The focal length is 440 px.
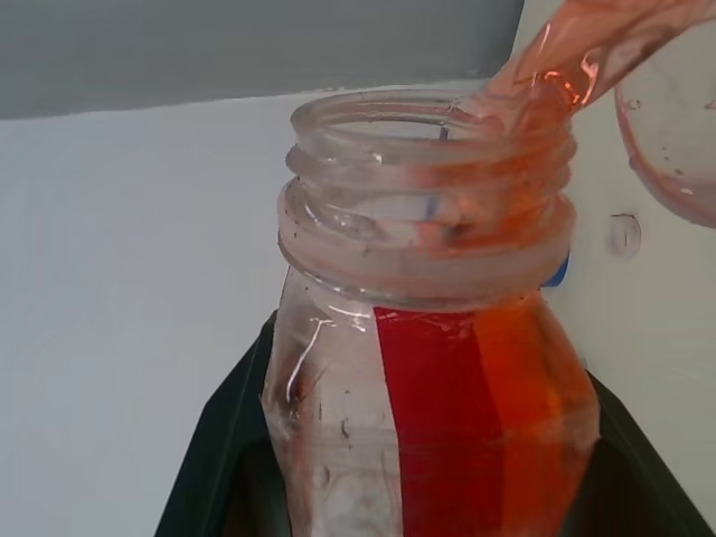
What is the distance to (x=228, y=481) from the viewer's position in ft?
0.188

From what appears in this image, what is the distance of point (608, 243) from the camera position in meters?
0.408

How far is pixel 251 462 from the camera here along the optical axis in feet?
0.204

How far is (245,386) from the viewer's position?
71 millimetres

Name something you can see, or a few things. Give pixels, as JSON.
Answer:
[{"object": "bottle", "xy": [434, 335]}]

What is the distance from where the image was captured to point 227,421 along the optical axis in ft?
0.217

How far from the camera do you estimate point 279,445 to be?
65mm

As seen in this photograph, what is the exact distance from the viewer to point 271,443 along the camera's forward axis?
64 mm

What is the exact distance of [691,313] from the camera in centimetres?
30.1

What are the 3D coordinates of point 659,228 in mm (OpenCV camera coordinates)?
(224, -30, 329)
